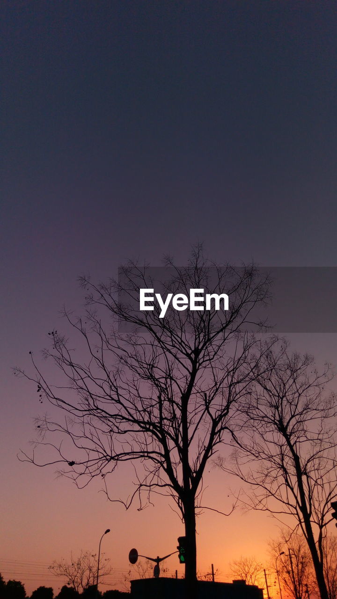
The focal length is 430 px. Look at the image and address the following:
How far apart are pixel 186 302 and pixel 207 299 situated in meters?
0.53

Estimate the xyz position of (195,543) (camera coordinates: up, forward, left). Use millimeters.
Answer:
(-4841, 8594, -534)

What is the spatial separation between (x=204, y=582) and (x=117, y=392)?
28.4 m

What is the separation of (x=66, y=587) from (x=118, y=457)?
211 ft

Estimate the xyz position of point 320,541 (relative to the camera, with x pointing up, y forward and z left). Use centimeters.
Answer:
(-888, 1591, -558)

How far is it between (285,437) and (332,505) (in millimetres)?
5350

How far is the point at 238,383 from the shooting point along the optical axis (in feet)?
32.8

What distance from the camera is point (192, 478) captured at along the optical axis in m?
9.11

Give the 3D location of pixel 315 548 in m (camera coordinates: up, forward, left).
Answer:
(-8.84, 15.37, -5.20)

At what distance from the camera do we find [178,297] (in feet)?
36.3

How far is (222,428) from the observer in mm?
9695

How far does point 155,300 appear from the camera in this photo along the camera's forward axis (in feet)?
36.6

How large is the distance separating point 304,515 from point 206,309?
9.90 metres

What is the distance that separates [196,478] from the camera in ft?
29.8

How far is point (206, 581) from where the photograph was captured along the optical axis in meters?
31.0

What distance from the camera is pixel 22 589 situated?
55.5 m

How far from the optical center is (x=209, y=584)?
31203mm
